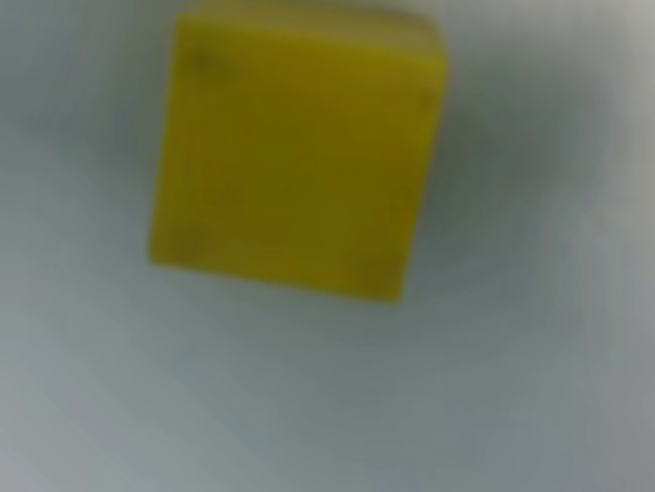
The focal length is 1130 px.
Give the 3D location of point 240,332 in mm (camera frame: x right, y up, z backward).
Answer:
(-18, -18, -237)

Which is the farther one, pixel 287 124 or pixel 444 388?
pixel 444 388

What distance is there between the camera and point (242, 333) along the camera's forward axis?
237 mm

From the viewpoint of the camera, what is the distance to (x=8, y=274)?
235 mm

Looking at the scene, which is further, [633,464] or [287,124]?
[633,464]

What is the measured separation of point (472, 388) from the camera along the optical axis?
9.40 inches

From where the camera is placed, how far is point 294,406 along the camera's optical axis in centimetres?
24.3

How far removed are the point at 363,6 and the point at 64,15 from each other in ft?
0.184

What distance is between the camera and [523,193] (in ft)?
0.725

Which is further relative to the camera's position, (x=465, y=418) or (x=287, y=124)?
(x=465, y=418)

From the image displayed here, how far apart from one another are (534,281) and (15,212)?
0.345 ft

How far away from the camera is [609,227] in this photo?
223 mm

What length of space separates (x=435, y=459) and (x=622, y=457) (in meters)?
0.038

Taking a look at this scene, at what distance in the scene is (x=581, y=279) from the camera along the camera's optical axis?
0.746ft

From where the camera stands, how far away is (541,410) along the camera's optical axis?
240 millimetres

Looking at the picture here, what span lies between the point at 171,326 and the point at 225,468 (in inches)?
1.42

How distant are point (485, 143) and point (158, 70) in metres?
0.064

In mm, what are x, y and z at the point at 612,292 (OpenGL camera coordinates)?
(56, -9, -228)

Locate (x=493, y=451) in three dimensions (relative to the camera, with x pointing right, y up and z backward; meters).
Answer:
(0.035, -0.043, -0.245)

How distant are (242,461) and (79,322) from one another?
0.047 metres

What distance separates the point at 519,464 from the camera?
0.246 metres
